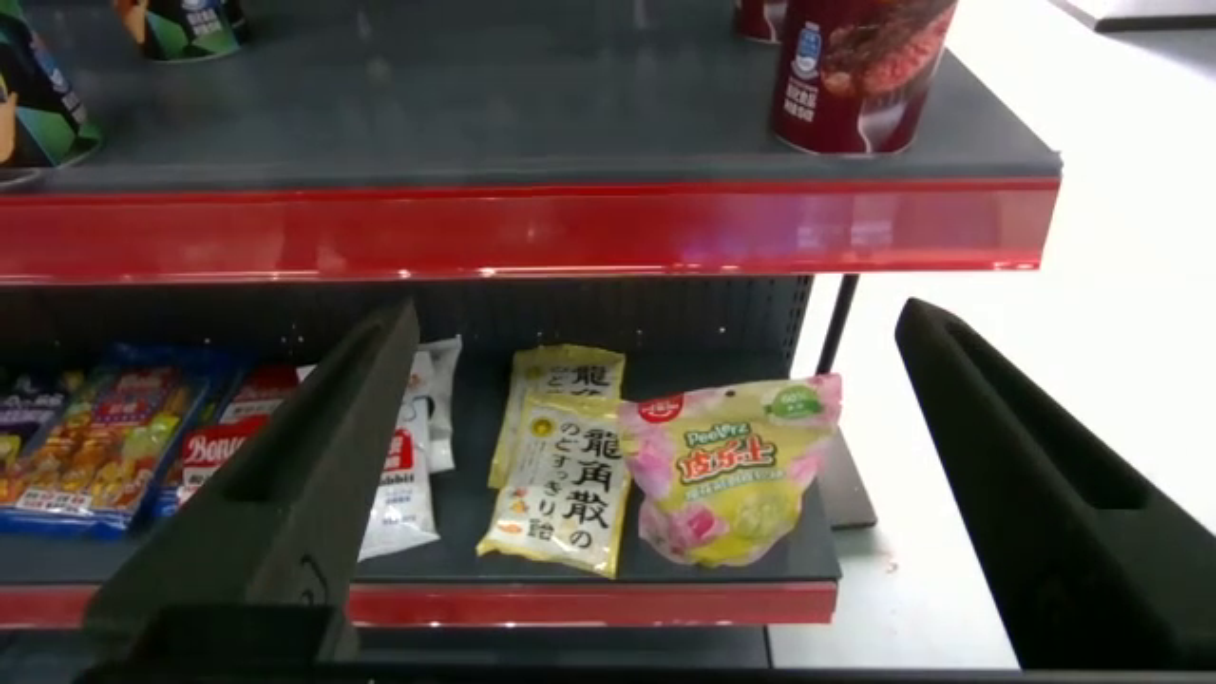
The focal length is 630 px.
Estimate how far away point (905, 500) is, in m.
1.259
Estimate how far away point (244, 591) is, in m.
0.067
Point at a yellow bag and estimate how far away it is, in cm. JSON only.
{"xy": [559, 510], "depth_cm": 61.0}
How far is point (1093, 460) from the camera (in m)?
0.088
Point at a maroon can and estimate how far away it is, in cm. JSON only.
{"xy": [863, 46], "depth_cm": 24.2}
